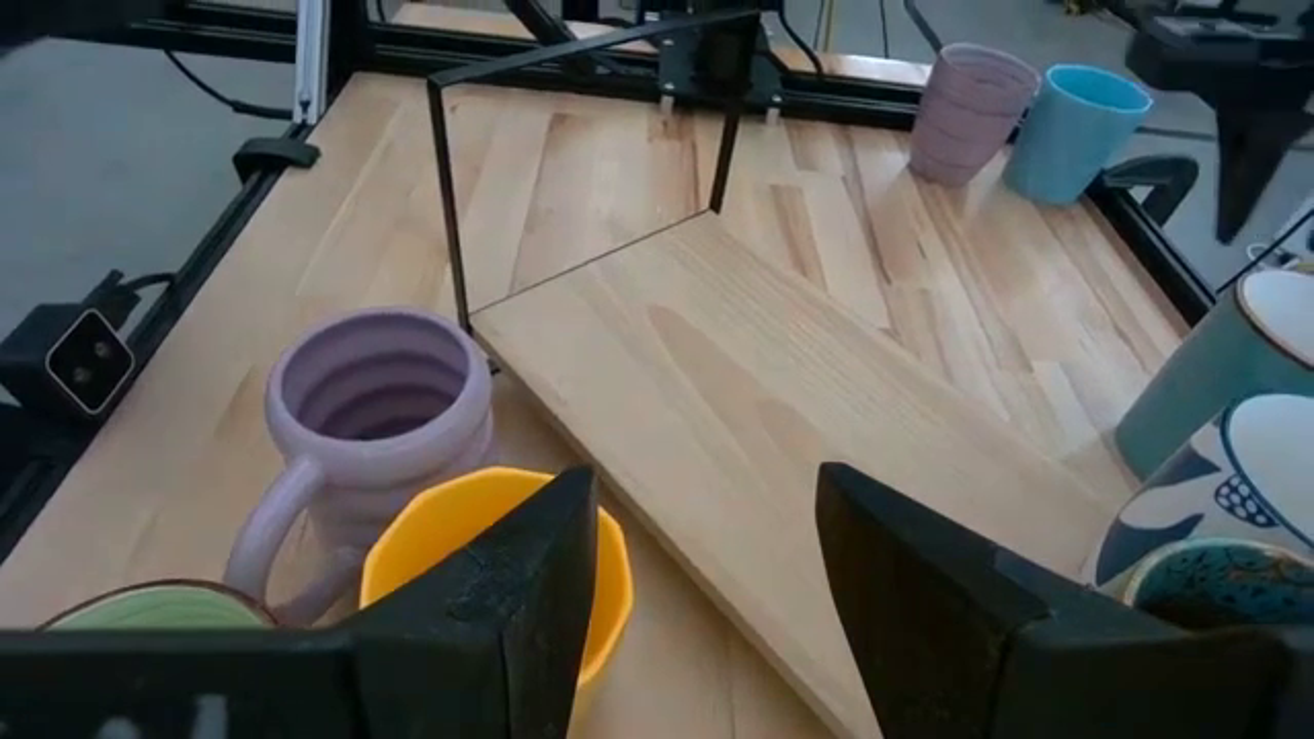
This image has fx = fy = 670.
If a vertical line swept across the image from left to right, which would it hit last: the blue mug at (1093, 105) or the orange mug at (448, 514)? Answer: The blue mug
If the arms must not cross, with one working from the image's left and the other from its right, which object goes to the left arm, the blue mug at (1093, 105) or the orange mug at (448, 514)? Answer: The orange mug
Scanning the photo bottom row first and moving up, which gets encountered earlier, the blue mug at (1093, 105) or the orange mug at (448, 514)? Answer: The orange mug
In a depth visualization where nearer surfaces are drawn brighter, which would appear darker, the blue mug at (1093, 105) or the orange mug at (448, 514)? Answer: The blue mug
